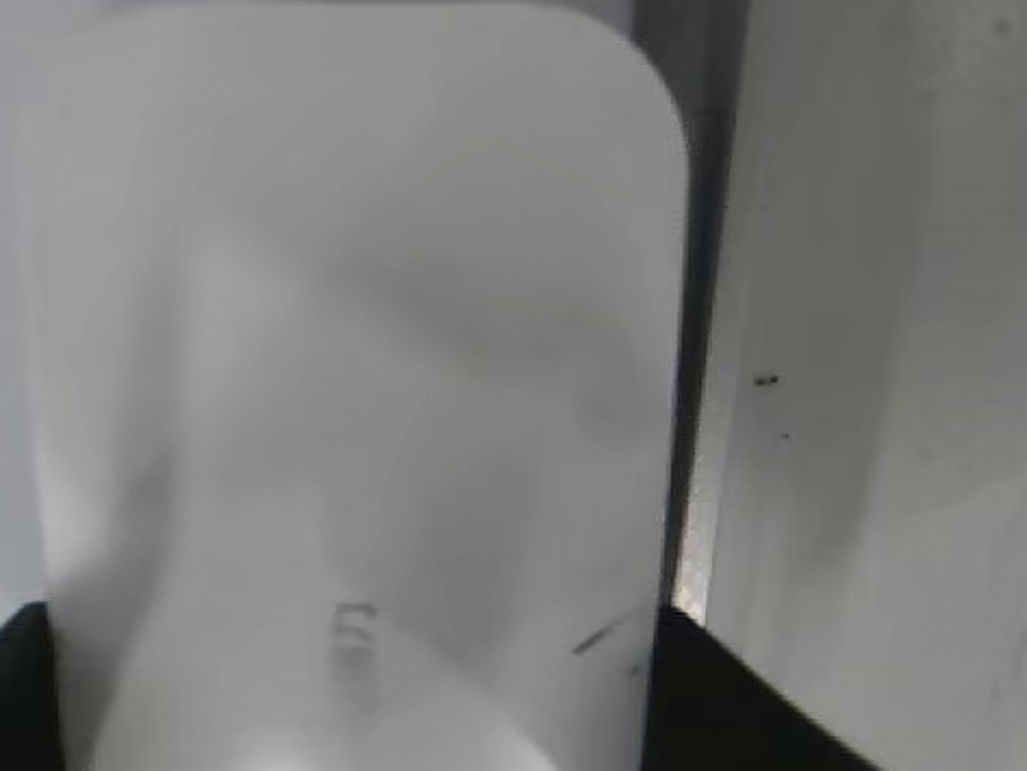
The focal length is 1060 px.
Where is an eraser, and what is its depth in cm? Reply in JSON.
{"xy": [354, 289], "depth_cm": 9.5}
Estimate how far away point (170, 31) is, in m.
0.090
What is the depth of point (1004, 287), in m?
0.144
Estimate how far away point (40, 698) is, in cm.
10.4
